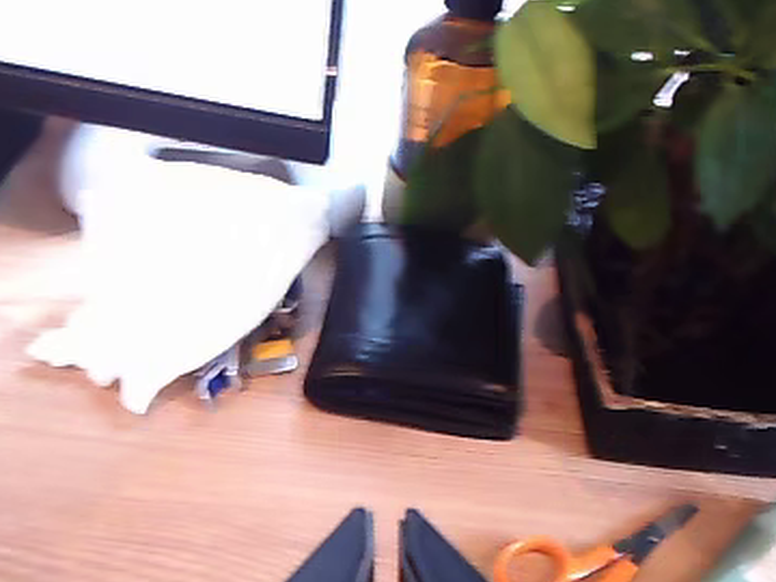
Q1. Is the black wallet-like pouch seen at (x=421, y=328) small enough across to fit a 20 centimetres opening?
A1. Yes

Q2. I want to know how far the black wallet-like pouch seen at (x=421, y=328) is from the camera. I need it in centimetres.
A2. 44.0 centimetres

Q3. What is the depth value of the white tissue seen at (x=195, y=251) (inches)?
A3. 17.0 inches

